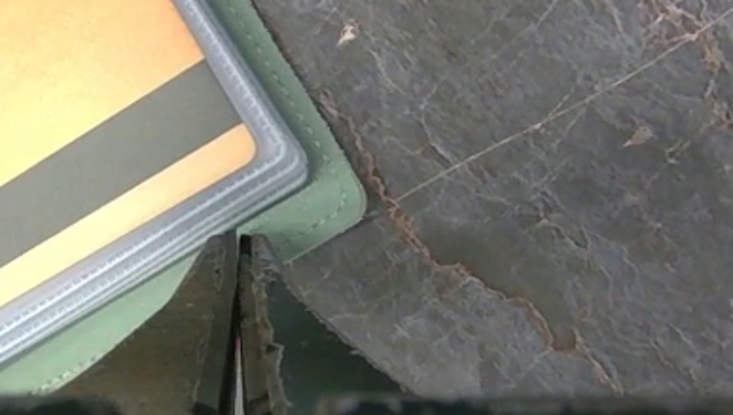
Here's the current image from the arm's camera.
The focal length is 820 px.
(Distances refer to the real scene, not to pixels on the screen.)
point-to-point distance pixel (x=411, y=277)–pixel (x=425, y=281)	3 mm
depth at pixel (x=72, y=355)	166 mm
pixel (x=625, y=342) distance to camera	173 mm
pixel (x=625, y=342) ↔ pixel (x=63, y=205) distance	113 mm
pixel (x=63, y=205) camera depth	145 mm
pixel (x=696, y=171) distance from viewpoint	164 mm
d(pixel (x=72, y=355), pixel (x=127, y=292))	21 mm
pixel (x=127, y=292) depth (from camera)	159 mm
